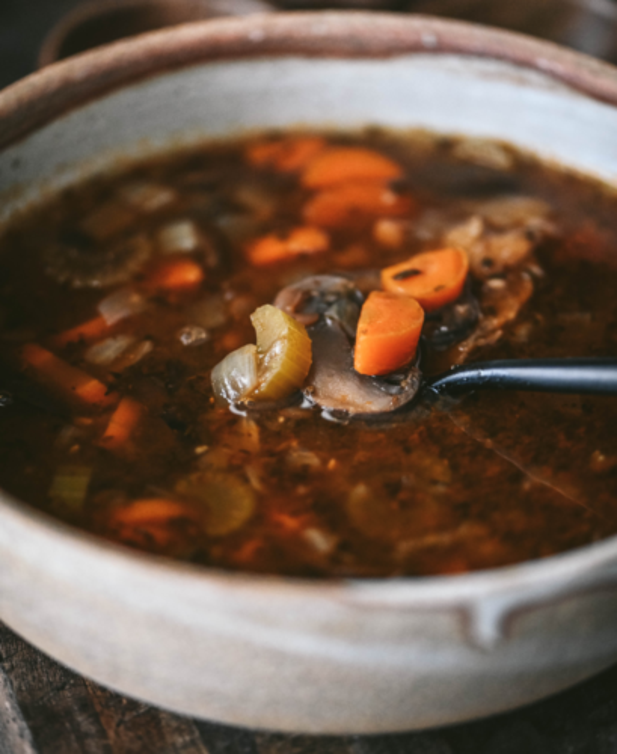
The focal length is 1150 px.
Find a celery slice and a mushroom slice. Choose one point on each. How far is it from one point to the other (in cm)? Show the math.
Celery slice: pixel (279, 353), depth ≈ 27.1 cm
Mushroom slice: pixel (337, 350), depth ≈ 28.3 cm
Offset across the image ≈ 1.4 cm
Depth offset = 28.3 − 27.1 = 1.2 cm
Straight-line distance = √(offset across the image² + depth offset²) = √(1.4² + 1.2²) = 1.8 cm
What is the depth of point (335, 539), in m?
0.248
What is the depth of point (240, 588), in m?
0.197
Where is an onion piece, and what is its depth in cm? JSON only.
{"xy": [236, 374], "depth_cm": 27.6}
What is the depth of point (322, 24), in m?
0.346
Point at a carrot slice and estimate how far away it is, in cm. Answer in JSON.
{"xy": [355, 204], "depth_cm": 34.6}
